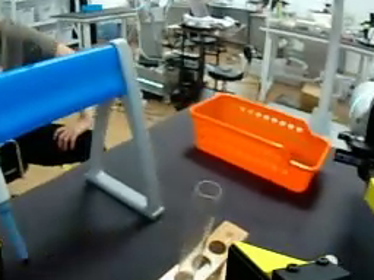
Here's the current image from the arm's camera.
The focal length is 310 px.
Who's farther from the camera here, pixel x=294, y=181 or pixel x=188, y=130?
Pixel x=188, y=130.
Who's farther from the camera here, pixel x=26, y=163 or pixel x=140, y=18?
Pixel x=140, y=18.
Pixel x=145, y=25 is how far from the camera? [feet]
Approximately 9.5 ft.
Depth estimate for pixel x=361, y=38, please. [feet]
Approximately 8.4 ft.
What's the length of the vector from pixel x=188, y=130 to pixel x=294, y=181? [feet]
Approximately 1.0 ft.
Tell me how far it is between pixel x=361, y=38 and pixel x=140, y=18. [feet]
Approximately 7.2 ft.
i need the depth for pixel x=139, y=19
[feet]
Approximately 9.5 ft.
